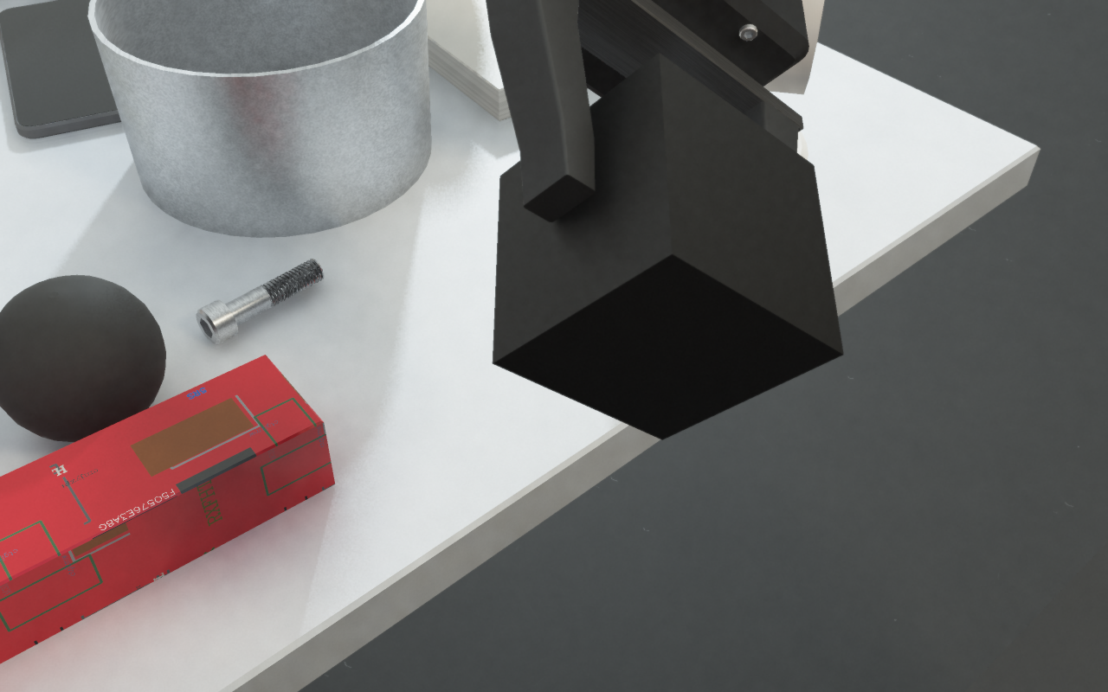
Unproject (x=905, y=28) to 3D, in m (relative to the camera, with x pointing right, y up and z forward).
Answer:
(0.643, 0.580, 2.052)

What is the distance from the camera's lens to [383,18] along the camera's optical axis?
65.4 cm

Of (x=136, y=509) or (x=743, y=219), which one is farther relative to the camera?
(x=136, y=509)

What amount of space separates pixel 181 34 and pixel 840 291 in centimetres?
40.0

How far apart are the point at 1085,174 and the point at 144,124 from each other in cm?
155.1

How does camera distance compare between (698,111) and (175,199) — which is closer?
(698,111)

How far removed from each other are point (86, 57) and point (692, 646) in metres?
0.758

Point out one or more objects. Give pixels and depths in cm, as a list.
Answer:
- phone [54,69]: 69.0 cm
- ball [78,356]: 43.4 cm

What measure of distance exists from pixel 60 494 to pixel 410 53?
0.918ft

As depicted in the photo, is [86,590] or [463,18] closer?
[86,590]

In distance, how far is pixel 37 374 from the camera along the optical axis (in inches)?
17.00

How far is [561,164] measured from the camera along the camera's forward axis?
0.252 meters

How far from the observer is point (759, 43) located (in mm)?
317

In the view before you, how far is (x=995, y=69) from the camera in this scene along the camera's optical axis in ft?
6.393

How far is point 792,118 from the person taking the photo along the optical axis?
1.097 feet

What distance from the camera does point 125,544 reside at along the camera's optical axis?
0.406 meters

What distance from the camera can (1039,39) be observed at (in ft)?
6.665

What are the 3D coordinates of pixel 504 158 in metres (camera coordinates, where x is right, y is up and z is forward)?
(-0.028, 0.107, 0.641)
